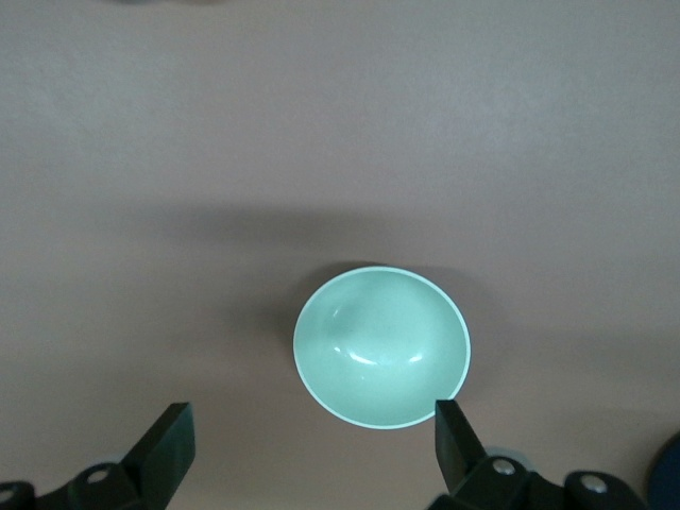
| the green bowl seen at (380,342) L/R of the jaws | right |
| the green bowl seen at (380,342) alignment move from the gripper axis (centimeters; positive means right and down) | (4.6, 3.8) |
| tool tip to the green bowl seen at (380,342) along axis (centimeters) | 19.1 |
